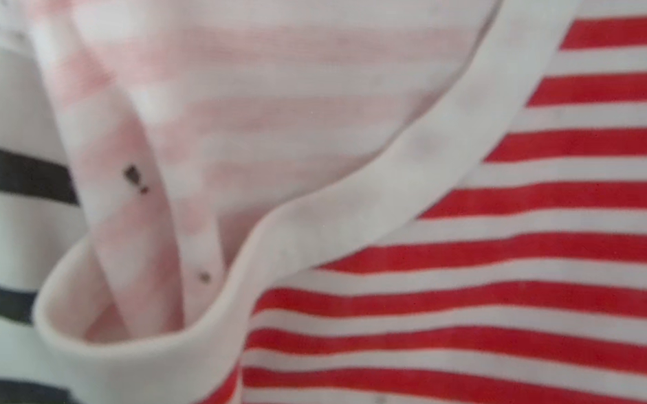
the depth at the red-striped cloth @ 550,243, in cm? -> 10.1 centimetres.
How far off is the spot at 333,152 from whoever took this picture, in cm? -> 7.7 centimetres.
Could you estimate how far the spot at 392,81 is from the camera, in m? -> 0.078 metres.
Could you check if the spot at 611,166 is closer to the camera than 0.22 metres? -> Yes.
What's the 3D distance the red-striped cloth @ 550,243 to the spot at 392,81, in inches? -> 1.8 inches.
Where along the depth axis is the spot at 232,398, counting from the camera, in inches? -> 3.1 inches.
